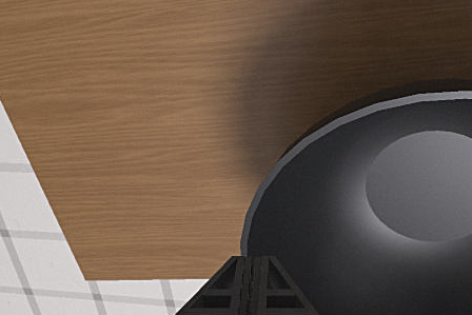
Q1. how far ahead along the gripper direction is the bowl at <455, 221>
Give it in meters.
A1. roughly 0.114m

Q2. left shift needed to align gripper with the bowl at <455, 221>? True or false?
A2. false

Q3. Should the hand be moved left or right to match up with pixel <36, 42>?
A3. left

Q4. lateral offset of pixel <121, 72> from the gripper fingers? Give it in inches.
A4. 3.2in left

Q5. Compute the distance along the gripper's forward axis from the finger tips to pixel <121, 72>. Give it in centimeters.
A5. roughly 14.5cm

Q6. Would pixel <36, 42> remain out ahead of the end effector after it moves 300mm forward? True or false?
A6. false

